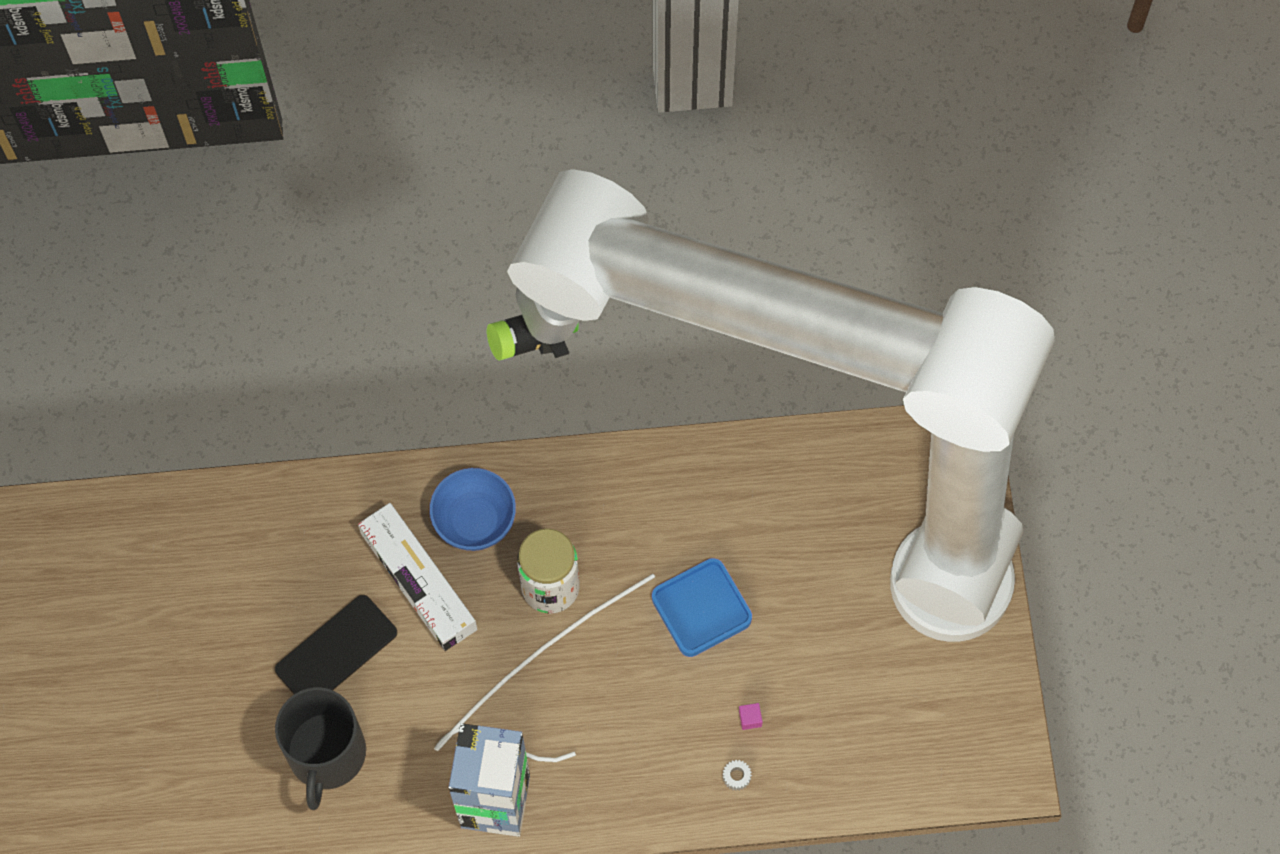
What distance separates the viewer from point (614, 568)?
3.110 m

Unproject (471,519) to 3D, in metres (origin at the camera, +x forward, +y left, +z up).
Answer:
(3.129, 0.202, -0.111)

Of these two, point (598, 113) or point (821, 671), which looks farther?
point (598, 113)

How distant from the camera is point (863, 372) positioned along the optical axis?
256.8 centimetres

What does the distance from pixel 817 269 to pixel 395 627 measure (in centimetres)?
139.1

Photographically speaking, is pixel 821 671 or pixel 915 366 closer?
pixel 915 366

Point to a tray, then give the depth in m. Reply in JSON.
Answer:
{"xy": [701, 607], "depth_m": 3.088}

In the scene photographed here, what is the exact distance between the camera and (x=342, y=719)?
304.0 centimetres

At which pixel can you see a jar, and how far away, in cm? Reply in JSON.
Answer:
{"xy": [548, 571], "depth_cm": 298.0}

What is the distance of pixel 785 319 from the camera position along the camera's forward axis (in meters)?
2.593

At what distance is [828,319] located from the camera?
101.15 inches

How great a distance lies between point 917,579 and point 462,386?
1.377 meters

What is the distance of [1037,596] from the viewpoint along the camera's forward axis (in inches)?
159.02

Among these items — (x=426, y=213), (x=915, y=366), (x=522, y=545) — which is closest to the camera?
(x=915, y=366)

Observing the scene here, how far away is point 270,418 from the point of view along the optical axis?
415.3cm

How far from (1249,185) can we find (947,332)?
1947 mm

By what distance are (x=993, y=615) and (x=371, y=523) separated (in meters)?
0.739

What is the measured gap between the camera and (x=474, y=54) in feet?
14.407

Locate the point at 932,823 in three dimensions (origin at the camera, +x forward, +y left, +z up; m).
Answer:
(2.996, -0.335, -0.454)
